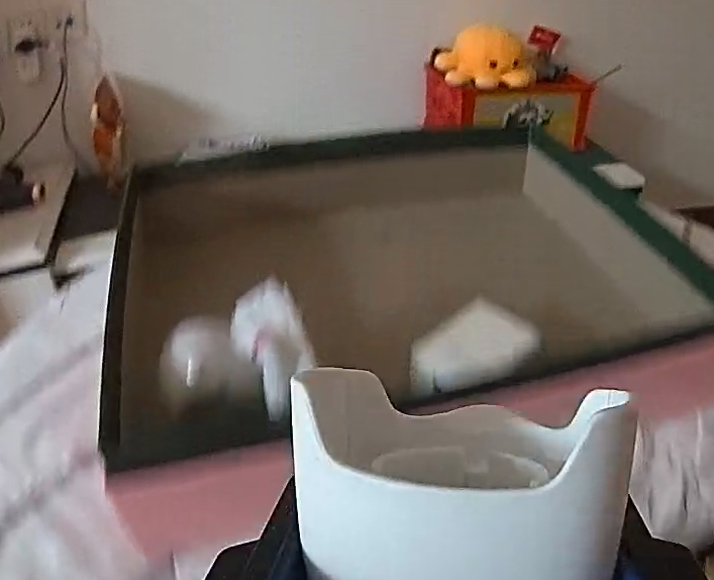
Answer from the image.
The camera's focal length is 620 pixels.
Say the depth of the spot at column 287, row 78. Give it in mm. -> 1283mm
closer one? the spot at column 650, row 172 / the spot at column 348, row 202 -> the spot at column 348, row 202
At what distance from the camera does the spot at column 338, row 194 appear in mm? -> 412mm
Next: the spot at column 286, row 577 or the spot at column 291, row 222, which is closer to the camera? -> the spot at column 286, row 577
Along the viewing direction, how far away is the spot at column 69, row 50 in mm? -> 1104mm
